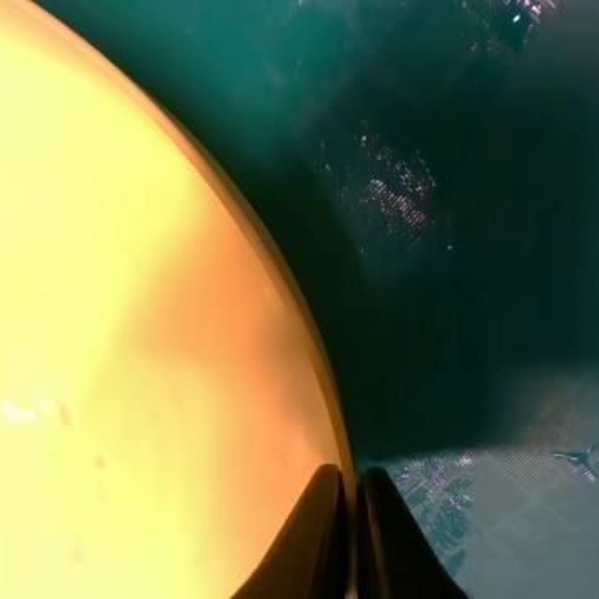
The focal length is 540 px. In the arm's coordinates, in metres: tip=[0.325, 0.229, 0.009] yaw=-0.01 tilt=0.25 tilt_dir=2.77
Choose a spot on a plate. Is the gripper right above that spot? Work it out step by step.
Plate: pixel (39, 300)
Spot straight below the gripper: (363, 453)
Error right in the picture ≈ -0.070 m
Error up in the picture ≈ 0.025 m
Picture right, in the arm's axes = (cos(yaw), sin(yaw)) = (cos(-0.01), sin(-0.01)) = (1.000, -0.010)
Picture up, in the arm's axes = (-sin(yaw), cos(yaw)) = (0.010, 1.000)
Move = error right * picture right + error up * picture up = -0.070 * (1.000, -0.010) + 0.025 * (0.010, 1.000) = (-0.070, 0.026) m
Goal = tip + move = (0.325, 0.229) + (-0.070, 0.026) = (0.255, 0.255) m
Distance to move = sqrt((-0.070)^2 + 0.026^2) = 0.075 m
Lined up (within 0.02 m)? 0.075 >= 0.02, so no
